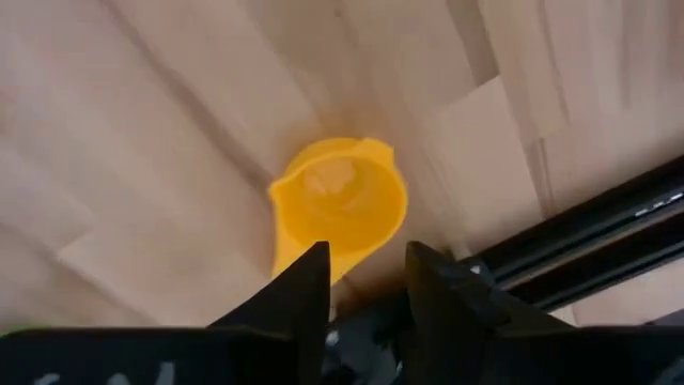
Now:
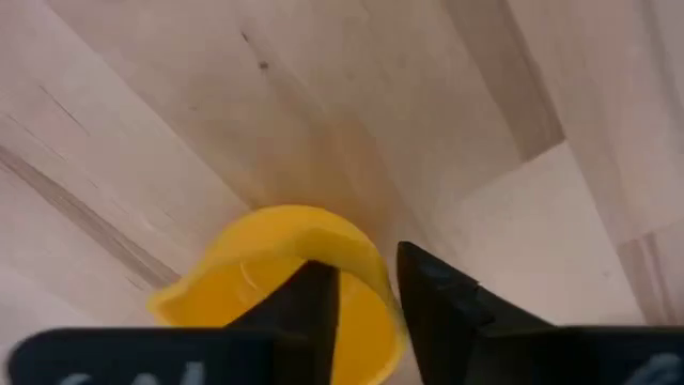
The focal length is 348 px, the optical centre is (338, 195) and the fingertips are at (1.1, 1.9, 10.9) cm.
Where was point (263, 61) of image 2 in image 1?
[338, 10]
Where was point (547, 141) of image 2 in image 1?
[489, 73]
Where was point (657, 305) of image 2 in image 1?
[545, 192]
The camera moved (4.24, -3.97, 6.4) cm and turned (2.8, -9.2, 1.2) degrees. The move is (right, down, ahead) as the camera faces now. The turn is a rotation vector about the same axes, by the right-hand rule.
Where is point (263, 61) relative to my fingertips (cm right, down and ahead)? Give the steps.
In image 1: (338, 10)
Lens distortion: small
Without the rotation = (338, 10) rotated by (-2.8, 9.2, -1.2) degrees = (390, 29)
Disparity in x = 390 - 263 = 127 px
Pixels from centre = 390 - 338 = 52 px
Depth = (focal length × move right - pixels from centre × move ahead) / disparity = (348 × 4.24 - 52 × 6.4) / 127 = (1475.52 - 332.8) / 127 = 1142.72 / 127 = 9.0 cm
Right of the camera = (x - centre x) × depth / focal length = (263 - 338) × 9.0 / 348 = -1.9 cm
Down from the camera = (y - centre y) × depth / focal length = (61 - 195) × 9.0 / 348 = -3.5 cm
From the fingertips = (right, down, depth) - fingertips = (-1.9, -3.5, 9.0) - (1.1, 1.9, 10.9) = (-3.0, -5.4, -1.9) cm
Is that point where the fingertips would close? no
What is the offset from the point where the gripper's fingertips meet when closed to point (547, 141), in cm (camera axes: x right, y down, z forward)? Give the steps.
In image 1: (489, 73)
Lens distortion: small
Without the rotation = (489, 73) rotated by (-2.8, 9.2, -1.2) degrees = (555, 78)
Disparity in y = 78 - 141 = -63 px
Pixels from centre = 78 - 195 = -117 px
Depth = (focal length × move down - pixels from centre × move ahead) / disparity = (348 × (-3.97) - (-117) × 6.4) / (-63) = (-1381.56 - (-748.8)) / (-63) = -632.76 / (-63) = 10.0 cm
Right of the camera = (x - centre x) × depth / focal length = (547 - 338) × 10.0 / 348 = 6.0 cm
Down from the camera = (y - centre y) × depth / focal length = (141 - 195) × 10.0 / 348 = -1.6 cm
From the fingertips = (right, down, depth) - fingertips = (6.0, -1.6, 10.0) - (1.1, 1.9, 10.9) = (4.9, -3.5, -0.9) cm
Is that point where the fingertips would close? no
